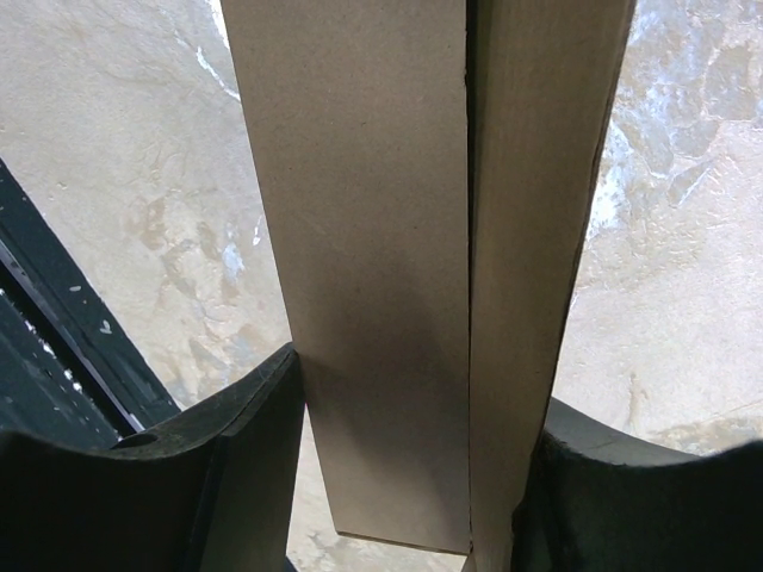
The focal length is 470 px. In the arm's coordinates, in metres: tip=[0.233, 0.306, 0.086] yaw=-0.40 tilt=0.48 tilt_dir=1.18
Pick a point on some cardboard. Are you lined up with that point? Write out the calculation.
Cardboard: at (353, 89)
Where the gripper would land: (386, 349)
Error right in the picture ~ -0.006 m
Error up in the picture ~ 0.077 m
Picture right, in the arm's axes = (cos(yaw), sin(yaw)) = (cos(-0.40), sin(-0.40)) = (0.921, -0.389)
Picture up, in the arm's axes = (-sin(yaw), cos(yaw)) = (0.389, 0.921)
Move = error right * picture right + error up * picture up = -0.006 * (0.921, -0.389) + 0.077 * (0.389, 0.921) = (0.024, 0.073) m
Target = tip + move = (0.233, 0.306) + (0.024, 0.073) = (0.257, 0.379) m
Distance to move = sqrt(0.024**2 + 0.073**2) = 0.077 m
Lined up (within 0.02 m)? 0.077 >= 0.02, so no
